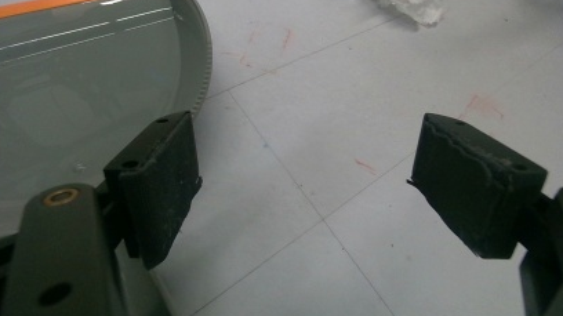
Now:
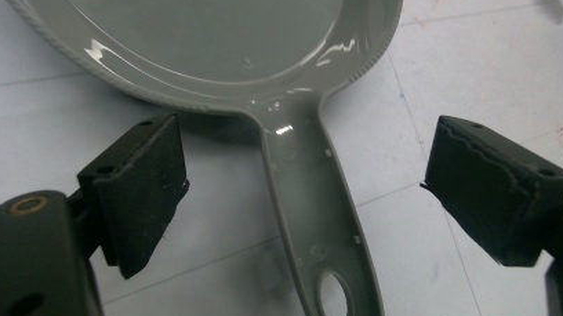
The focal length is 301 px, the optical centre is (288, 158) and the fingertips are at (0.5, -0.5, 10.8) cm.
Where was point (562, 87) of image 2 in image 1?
[441, 84]
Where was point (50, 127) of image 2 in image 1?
out of view
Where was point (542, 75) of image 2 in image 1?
[416, 79]
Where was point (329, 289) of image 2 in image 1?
out of view
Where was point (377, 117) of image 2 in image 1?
[242, 177]
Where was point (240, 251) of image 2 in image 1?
out of view
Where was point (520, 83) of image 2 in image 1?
[396, 93]
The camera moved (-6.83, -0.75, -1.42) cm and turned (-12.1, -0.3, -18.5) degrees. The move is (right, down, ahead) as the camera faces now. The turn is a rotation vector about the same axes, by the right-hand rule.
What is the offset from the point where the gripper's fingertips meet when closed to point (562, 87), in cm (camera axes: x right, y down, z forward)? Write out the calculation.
Same point in image 1: (441, 84)
Lens distortion: small
With the camera's turn undone = (441, 84) rotated by (12.1, 0.3, 18.5) degrees = (479, 71)
Disparity in x = 479 - 562 = -83 px
Pixels from centre = 479 - 288 = 191 px
Depth = (focal length * move right - pixels from centre * move ahead) / disparity = (301 * (-6.83) - 191 * (-1.42)) / (-83) = (-2055.83 - (-271.22)) / (-83) = -1784.61 / (-83) = 21.5 cm
Right of the camera ≈ 19.8 cm
Down from the camera ≈ -5.2 cm
From the fingertips = (right, down, depth) - fingertips = (19.8, -5.2, 21.5) - (0.5, -0.5, 10.8) = (19.3, -4.7, 10.7) cm
Between the fingers? no
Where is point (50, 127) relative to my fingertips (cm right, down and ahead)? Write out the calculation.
Same point in image 1: out of view, so can't triangulate
Estimated depth ≈ 11.7 cm
Right of the camera = (x - centre x) * depth / focal length = (50 - 288) * 11.7 / 301 = -9.3 cm
Down from the camera = (y - centre y) * depth / focal length = (127 - 158) * 11.7 / 301 = -1.2 cm
From the fingertips = (right, down, depth) - fingertips = (-9.3, -1.2, 11.7) - (0.5, -0.5, 10.8) = (-9.8, -0.7, 0.9) cm
Between the fingers? no
